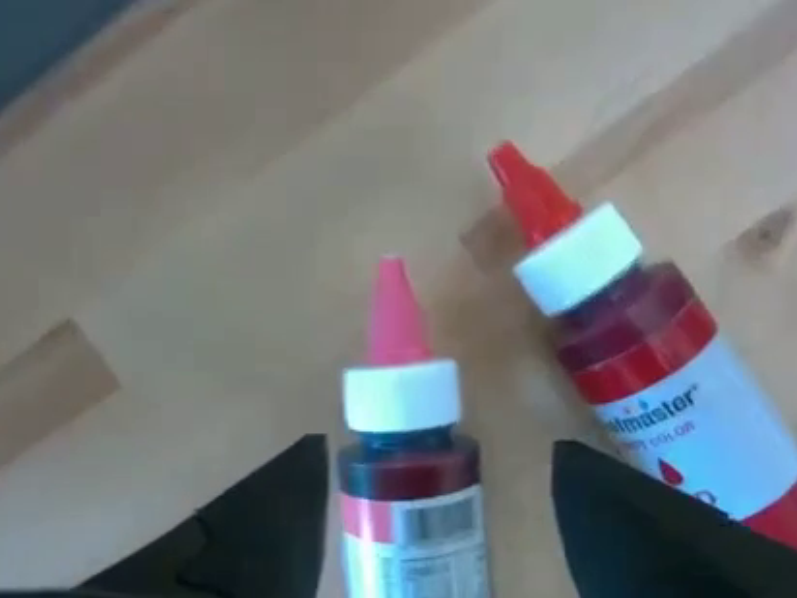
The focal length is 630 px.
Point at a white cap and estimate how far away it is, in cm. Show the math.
Pixel: (592, 252)
Edge pixels: (528, 295), (630, 228)
Apparent span = √((630 − 528)² + (295 − 228)²) = 122 px
Real span ≈ 2.6 cm
Distance = focal length × real span ÷ apparent span = 630 × 2.6 ÷ 122 = 13.4 cm
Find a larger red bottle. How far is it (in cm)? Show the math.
Pixel: (685, 413)
Edge pixels: (592, 407), (714, 322)
Apparent span = √((714 − 592)² + (407 − 322)²) = 149 px
Real span ≈ 3.2 cm
Distance = focal length × real span ÷ apparent span = 630 × 3.2 ÷ 149 = 13.5 cm
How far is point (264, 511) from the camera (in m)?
0.075
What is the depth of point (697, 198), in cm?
16.3
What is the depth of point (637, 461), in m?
0.145
